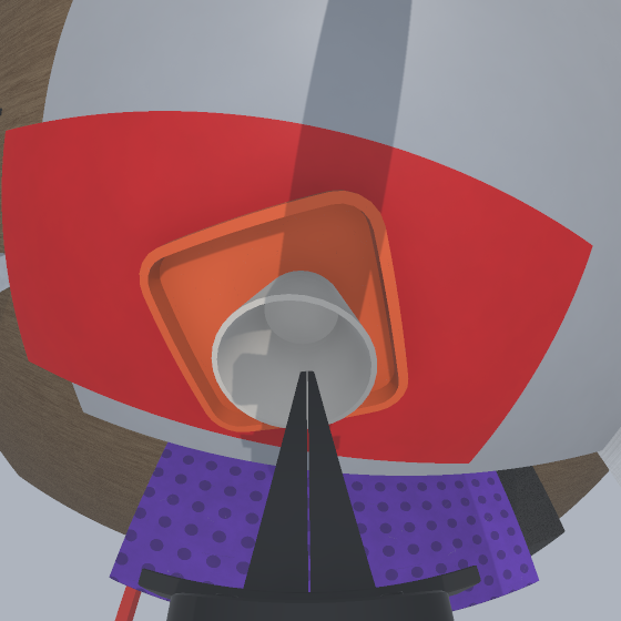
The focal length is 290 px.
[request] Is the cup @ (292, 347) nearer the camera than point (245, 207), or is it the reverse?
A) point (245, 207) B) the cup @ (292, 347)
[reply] A
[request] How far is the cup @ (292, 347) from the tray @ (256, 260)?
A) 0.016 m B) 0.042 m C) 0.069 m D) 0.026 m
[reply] C
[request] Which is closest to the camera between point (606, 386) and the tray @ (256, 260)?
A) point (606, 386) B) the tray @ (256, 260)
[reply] B
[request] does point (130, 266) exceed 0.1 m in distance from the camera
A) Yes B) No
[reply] A
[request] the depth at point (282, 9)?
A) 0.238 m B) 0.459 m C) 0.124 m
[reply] C
